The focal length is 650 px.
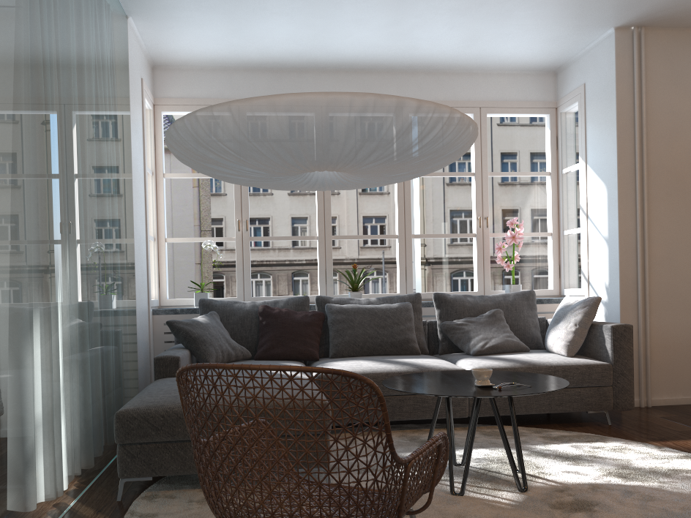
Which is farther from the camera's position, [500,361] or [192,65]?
[192,65]

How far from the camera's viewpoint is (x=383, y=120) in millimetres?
2523

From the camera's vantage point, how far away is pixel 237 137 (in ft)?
8.54

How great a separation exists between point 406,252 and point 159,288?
209 centimetres

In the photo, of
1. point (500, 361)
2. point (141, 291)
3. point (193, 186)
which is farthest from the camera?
point (193, 186)

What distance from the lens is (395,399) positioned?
395cm

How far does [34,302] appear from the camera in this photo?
2.43 metres

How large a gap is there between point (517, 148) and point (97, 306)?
177 feet

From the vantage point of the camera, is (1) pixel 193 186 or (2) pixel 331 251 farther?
(1) pixel 193 186

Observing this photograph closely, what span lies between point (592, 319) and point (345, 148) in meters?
2.53

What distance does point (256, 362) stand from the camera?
170 inches

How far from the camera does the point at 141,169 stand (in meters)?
4.75

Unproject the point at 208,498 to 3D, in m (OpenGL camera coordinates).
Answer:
(-0.40, -0.70, -1.85)

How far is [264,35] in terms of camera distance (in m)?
4.83

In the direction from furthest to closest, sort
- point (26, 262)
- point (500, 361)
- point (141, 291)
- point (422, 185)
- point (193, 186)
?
point (193, 186)
point (422, 185)
point (141, 291)
point (500, 361)
point (26, 262)

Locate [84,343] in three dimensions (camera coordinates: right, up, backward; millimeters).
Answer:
(-1250, -404, -3067)

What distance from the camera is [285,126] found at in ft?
8.22

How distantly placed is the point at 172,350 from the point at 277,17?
236 centimetres

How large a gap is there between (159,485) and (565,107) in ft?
14.7

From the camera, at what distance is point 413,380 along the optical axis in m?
3.08

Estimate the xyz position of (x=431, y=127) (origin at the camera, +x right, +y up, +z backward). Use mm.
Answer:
(346, 527, -2651)

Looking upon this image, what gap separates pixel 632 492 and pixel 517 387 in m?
0.66

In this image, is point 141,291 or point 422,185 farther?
point 422,185
